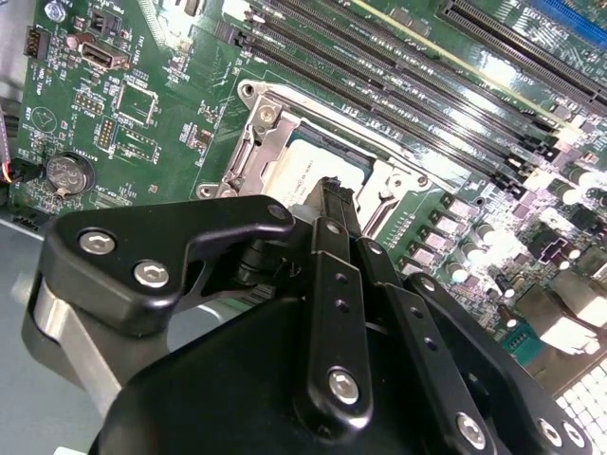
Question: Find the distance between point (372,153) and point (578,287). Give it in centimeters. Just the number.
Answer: 12.7

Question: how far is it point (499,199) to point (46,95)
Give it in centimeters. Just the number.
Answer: 22.6

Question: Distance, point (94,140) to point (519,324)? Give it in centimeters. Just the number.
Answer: 25.5

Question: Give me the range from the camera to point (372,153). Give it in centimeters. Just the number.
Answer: 17.7

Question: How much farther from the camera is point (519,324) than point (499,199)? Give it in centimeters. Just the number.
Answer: 3.2

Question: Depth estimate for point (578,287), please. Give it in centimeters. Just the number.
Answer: 19.0

